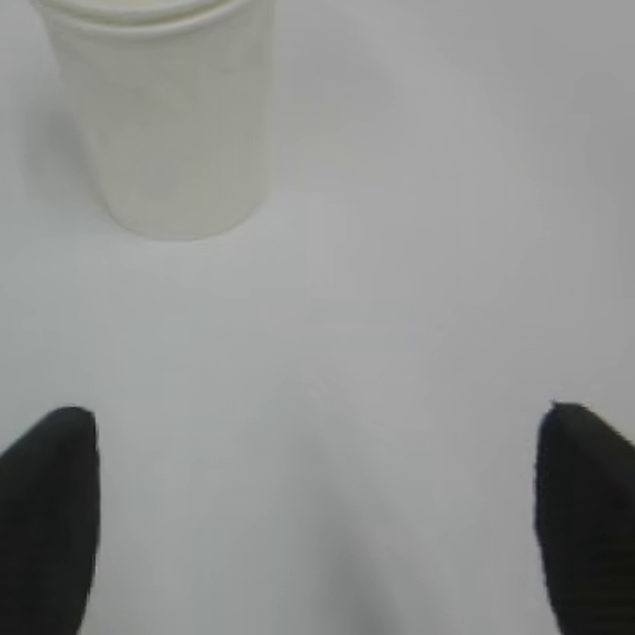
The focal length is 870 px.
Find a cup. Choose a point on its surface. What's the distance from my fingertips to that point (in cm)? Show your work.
Where the fingertips would meet: at (322, 498), depth ~ 12.0 cm
Cup: at (165, 59), depth ~ 20.8 cm
Forward = object depth - fingertip depth = 20.8 - 12.0 = 8.8 cm
Right of the fingertips ~ -3.6 cm
Down from the fingertips ~ -7.9 cm
Total distance = sqrt(forward**2 + right**2 + down**2) = sqrt(8.8**2 + (-3.6)**2 + (-7.9)**2) = 12.4 cm
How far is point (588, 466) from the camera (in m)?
0.099
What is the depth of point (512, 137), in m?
0.298
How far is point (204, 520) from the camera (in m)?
0.201
